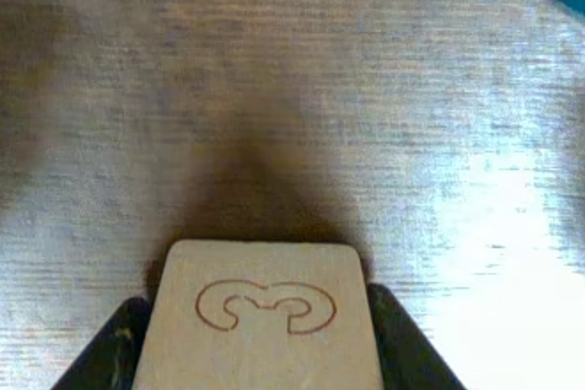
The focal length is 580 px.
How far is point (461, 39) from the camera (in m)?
0.078
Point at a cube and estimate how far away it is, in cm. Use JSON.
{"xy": [261, 366], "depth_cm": 7.2}
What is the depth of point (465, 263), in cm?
9.5
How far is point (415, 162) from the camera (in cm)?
8.6
